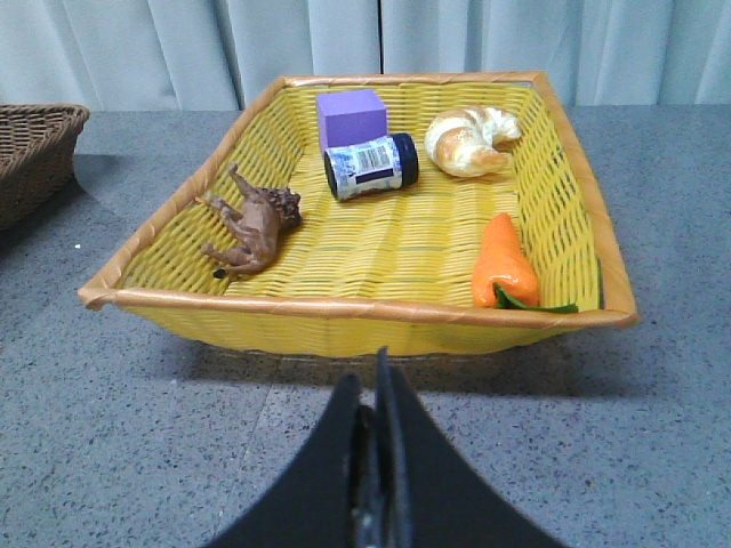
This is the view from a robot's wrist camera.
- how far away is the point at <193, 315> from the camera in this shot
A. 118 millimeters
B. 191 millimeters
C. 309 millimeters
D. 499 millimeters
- C
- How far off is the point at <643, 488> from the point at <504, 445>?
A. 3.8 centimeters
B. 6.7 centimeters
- B
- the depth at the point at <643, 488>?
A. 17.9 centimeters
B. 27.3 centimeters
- B
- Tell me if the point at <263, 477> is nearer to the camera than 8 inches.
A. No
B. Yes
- A
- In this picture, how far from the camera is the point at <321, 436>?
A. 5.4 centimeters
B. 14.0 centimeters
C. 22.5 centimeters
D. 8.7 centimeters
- D
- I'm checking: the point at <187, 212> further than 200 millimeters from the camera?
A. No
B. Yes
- B
